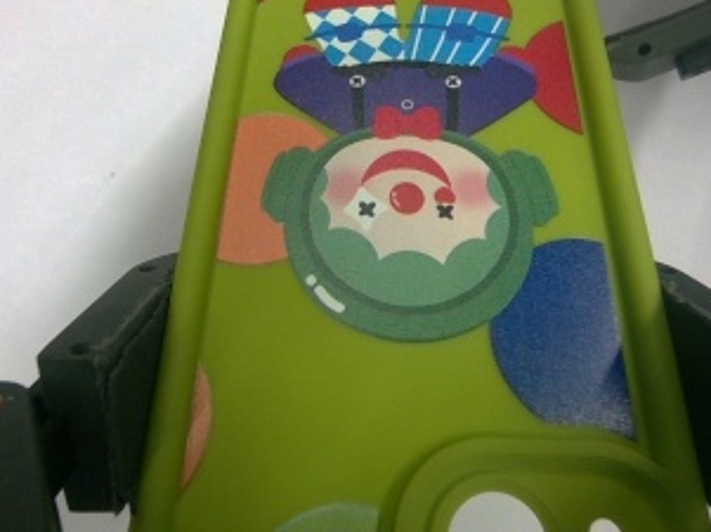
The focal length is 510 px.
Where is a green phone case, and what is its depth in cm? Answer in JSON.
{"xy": [416, 362], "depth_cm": 7.0}
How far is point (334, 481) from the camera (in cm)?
6.4
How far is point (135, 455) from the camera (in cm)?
6.4
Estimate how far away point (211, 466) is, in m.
0.065
